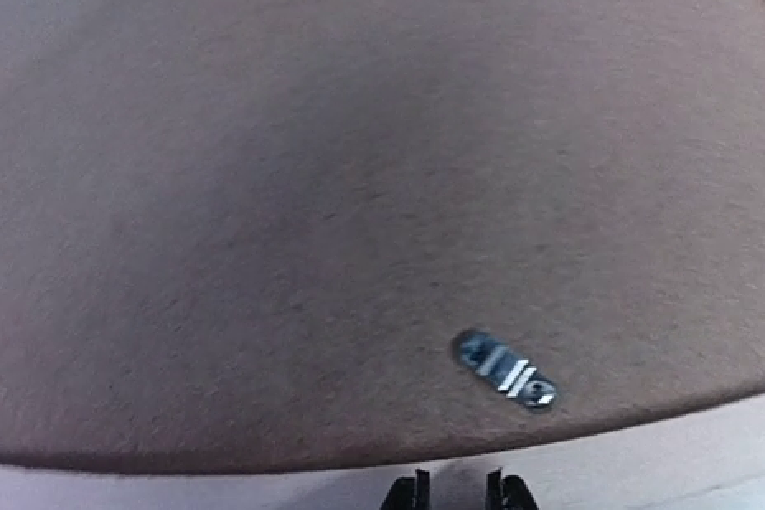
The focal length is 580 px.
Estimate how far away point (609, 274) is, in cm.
12.7
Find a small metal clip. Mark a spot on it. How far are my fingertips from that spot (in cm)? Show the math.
Where the fingertips would meet: at (457, 499), depth ≈ 9.4 cm
Small metal clip: at (483, 354), depth ≈ 12.2 cm
Ahead = object depth - fingertip depth = 12.2 - 9.4 = 2.8 cm
Right of the fingertips ≈ 0.6 cm
Down from the fingertips ≈ -2.0 cm
Distance = sqrt(ahead^2 + right^2 + down^2) = sqrt(2.8^2 + 0.6^2 + (-2.0)^2) = 3.5 cm
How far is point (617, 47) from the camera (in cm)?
15.5
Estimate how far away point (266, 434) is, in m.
0.12
